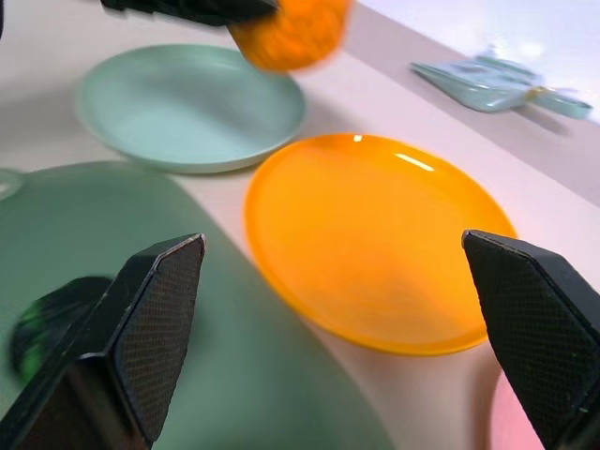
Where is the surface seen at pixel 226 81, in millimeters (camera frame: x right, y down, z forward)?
(-73, -153, 395)

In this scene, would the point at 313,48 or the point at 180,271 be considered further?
the point at 313,48

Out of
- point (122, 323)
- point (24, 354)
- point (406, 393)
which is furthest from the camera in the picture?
point (406, 393)

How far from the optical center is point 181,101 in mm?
369

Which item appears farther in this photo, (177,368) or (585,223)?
(585,223)

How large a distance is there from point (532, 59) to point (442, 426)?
1.729 ft

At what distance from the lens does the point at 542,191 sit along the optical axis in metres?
0.361

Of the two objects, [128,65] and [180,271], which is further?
[128,65]

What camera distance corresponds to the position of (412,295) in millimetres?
242

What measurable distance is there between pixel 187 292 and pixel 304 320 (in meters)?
0.145

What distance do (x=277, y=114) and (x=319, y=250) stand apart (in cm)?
17.0

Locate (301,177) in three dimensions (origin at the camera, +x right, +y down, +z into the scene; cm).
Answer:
(0.5, -3.8, 30.4)

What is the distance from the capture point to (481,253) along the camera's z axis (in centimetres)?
9.1

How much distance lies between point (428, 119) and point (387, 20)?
31.1cm

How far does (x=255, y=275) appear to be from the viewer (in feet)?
0.785

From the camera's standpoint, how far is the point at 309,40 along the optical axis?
222 mm

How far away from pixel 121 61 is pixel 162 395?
0.367m

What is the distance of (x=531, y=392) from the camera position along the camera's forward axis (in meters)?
0.072

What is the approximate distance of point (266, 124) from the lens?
0.360m

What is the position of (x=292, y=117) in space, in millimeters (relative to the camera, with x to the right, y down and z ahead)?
(-2, -103, 358)

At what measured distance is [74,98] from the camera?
1.164 ft

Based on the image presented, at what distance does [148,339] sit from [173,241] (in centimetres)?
3.1

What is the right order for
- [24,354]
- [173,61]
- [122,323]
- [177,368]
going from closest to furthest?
[122,323] < [177,368] < [24,354] < [173,61]
